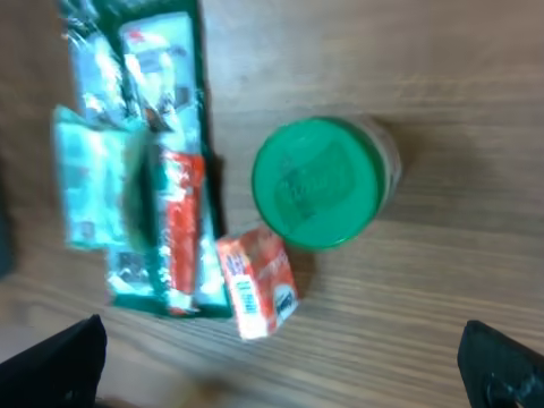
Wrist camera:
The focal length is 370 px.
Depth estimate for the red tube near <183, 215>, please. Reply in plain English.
The camera is 29.9 cm from the red tube near <183, 215>.

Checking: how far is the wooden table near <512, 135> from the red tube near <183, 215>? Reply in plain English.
Approximately 23.5 cm.

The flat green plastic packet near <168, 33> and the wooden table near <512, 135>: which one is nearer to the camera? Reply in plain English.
The wooden table is nearer the lens.

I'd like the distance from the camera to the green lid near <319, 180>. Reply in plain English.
I'd say 17.5 cm.

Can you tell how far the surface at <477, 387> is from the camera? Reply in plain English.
8.5 cm or so.

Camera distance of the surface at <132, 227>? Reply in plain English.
Looks like 32.0 cm.

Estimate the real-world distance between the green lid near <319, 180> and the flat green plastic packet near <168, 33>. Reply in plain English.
About 18.5 cm apart.

